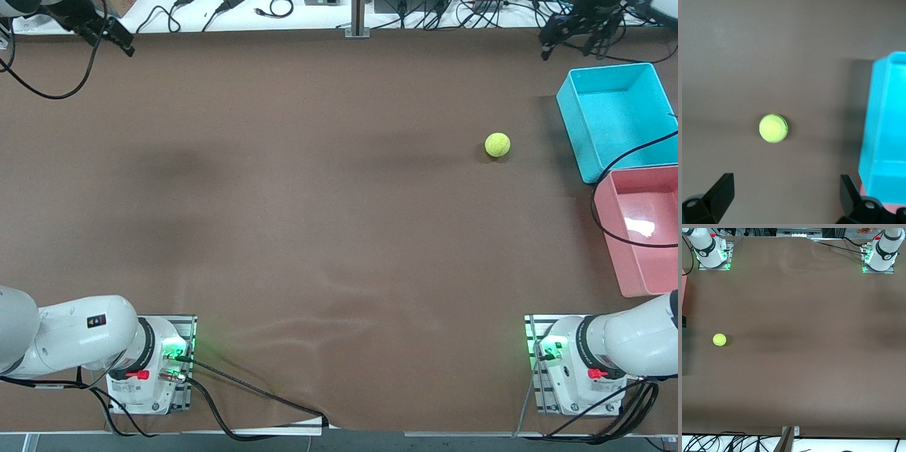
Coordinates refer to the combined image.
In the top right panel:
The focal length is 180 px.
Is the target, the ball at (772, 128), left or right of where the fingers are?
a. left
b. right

a

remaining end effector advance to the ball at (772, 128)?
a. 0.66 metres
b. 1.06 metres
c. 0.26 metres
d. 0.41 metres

c

